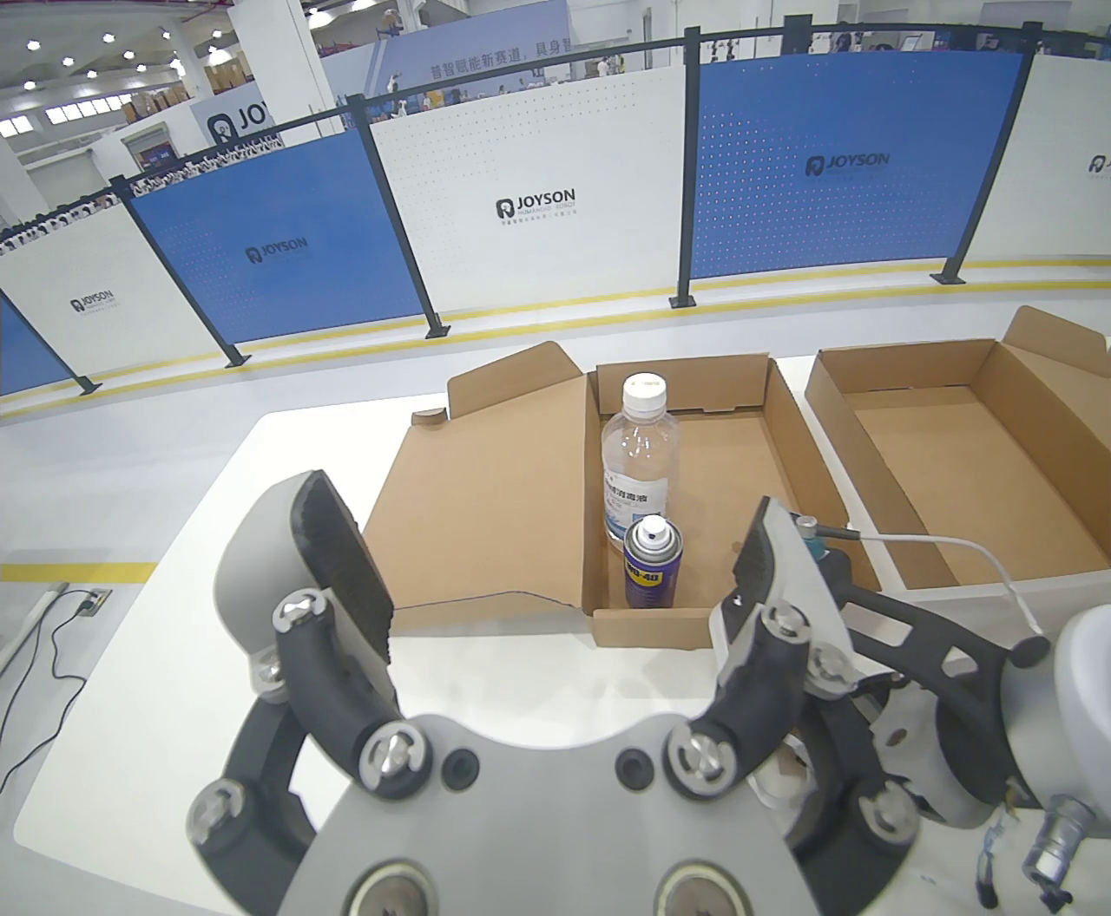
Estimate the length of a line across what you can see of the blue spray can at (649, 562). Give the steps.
Physical size ≈ 4.1 cm
Edges: (624, 562), (680, 562)
Size in the image = 680 - 624 = 56 px
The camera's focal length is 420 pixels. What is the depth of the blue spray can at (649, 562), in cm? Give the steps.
Distance = focal length × physical size / size in the image = 420 × 4.1 / 56 = 30.7 cm
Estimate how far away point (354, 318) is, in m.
2.572
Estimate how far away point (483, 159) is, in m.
1.936
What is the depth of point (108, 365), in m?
2.887
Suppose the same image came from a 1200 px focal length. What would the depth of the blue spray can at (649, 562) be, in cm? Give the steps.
Distance = focal length × physical size / size in the image = 1200 × 4.1 / 56 = 87.9 cm
